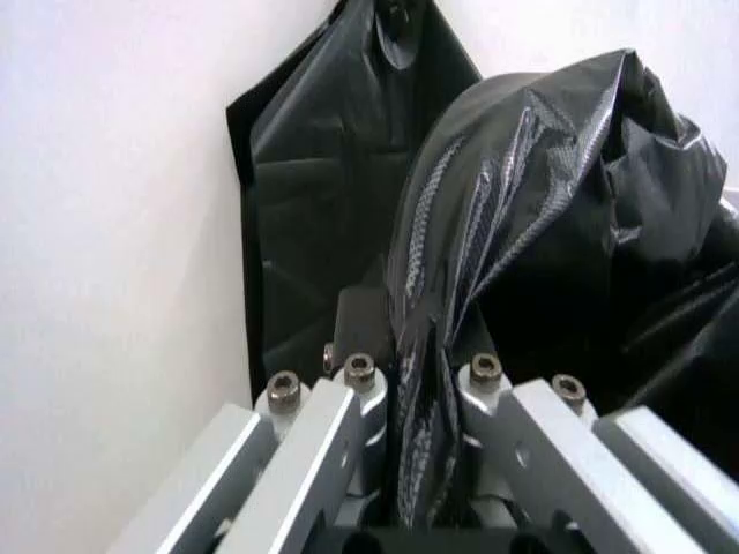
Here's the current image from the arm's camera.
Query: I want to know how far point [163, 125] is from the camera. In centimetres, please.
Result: 29.2 cm or so.
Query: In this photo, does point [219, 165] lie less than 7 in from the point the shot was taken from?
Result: nope
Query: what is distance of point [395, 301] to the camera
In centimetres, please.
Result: 10.6 cm, roughly.
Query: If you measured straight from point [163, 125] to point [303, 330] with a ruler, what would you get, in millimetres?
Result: About 172 mm apart.
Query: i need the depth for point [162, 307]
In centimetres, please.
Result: I'd estimate 32.2 cm.
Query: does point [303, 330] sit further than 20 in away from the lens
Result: nope
